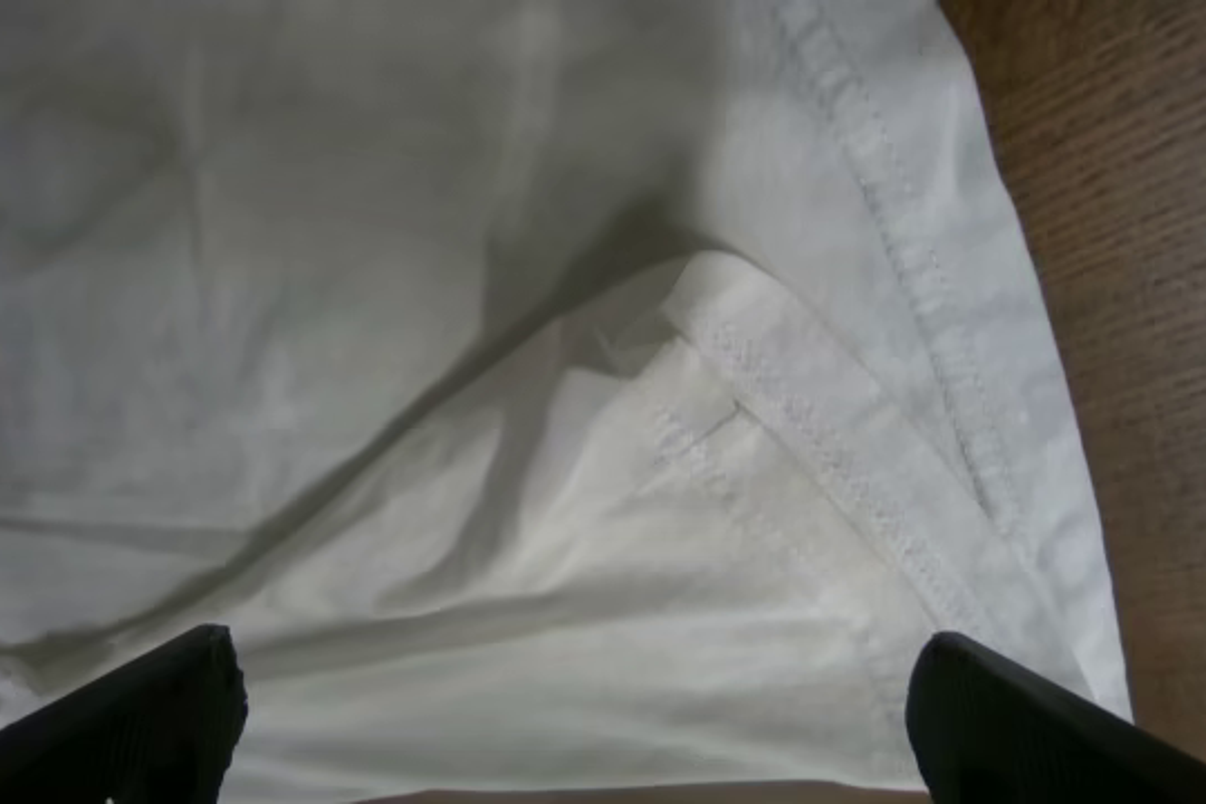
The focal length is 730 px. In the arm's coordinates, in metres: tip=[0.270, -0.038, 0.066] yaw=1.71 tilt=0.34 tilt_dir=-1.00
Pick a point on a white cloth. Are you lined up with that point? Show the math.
White cloth: at (586, 539)
Spot straight below the gripper: (684, 382)
Gap right in the picture ~ -0.022 m
Gap up in the picture ~ -0.052 m
Picture right, in the arm's axes = (cos(yaw), sin(yaw)) = (cos(1.71), sin(1.71)) = (-0.139, 0.990)
Picture up, in the arm's axes = (-sin(yaw), cos(yaw)) = (-0.990, -0.139)
Move = gap right * picture right + gap up * picture up = -0.022 * (-0.139, 0.990) + (-0.052) * (-0.990, -0.139) = (0.055, -0.015) m
Target = tip + move = (0.270, -0.038) + (0.055, -0.015) = (0.325, -0.053) m
Distance to move = sqrt(0.055**2 + (-0.015)**2) = 0.057 m
Lined up (within 0.02 m)? 0.057 >= 0.02, so no
